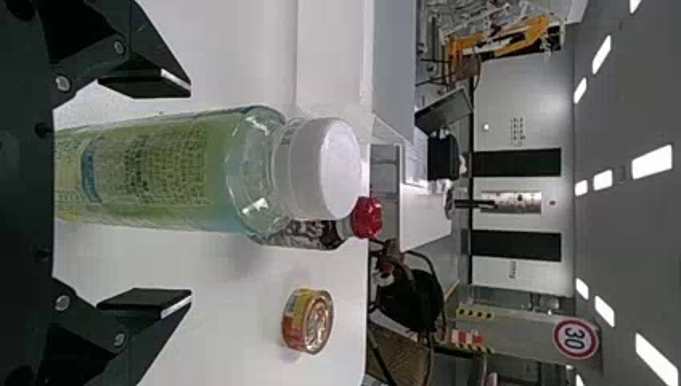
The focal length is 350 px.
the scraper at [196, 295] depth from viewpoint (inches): not found
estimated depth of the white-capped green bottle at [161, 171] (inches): 5
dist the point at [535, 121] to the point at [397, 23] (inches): 267
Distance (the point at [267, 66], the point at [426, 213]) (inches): 51
